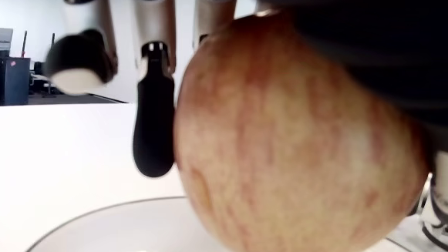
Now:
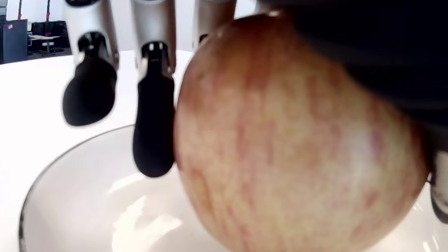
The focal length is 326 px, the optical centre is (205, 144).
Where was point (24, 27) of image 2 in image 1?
[26, 65]
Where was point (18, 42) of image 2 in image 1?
[20, 80]
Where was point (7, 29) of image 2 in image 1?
[9, 66]
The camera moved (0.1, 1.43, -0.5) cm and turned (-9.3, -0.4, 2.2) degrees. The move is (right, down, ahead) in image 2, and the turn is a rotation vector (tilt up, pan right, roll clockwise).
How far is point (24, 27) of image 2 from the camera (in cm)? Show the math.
In image 1: (26, 65)
Lens distortion: too large to triangulate
Depth: about 326.0 cm
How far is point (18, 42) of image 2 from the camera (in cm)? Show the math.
In image 1: (20, 80)
Lens distortion: too large to triangulate
Depth: about 325.1 cm
